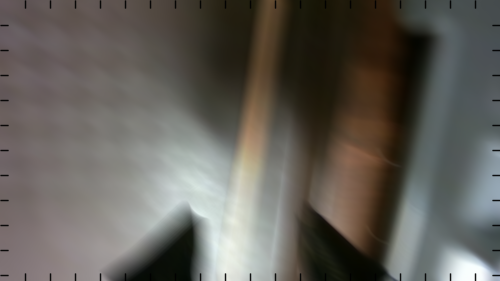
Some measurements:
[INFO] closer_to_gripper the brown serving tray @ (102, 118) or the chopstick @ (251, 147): the chopstick
